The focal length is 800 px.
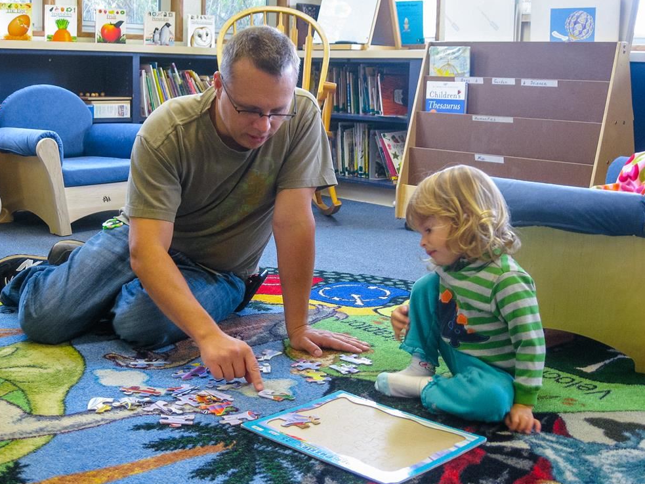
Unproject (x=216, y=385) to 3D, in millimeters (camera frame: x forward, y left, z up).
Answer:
(1890, 249, -337)

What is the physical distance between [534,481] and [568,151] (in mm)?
2561

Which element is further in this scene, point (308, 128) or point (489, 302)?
point (308, 128)

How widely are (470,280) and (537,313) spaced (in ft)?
0.52

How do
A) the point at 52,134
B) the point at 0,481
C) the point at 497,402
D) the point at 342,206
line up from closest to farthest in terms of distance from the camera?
the point at 0,481
the point at 497,402
the point at 52,134
the point at 342,206

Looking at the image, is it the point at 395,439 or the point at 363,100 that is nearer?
the point at 395,439

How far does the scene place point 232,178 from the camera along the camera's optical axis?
2133 millimetres

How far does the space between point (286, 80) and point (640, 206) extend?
0.92 meters

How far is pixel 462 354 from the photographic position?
1798 mm

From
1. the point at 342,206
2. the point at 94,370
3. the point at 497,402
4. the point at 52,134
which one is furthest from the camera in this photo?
the point at 342,206

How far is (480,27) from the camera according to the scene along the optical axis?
459 cm

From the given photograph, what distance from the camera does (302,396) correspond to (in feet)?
6.02

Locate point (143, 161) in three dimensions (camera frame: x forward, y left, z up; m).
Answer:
(1.97, 0.44, 0.20)

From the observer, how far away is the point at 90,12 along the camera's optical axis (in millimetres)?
4969

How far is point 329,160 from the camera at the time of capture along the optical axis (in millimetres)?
2214

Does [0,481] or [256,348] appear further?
[256,348]

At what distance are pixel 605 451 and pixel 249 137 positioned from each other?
1036 millimetres

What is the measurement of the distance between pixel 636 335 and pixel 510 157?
6.51ft

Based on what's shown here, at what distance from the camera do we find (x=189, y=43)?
5.18 m

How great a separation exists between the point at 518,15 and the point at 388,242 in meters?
1.67

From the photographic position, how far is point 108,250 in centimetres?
226

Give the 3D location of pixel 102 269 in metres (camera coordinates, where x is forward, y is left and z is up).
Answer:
(2.23, 0.61, -0.08)

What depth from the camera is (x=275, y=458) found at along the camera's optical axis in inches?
60.3
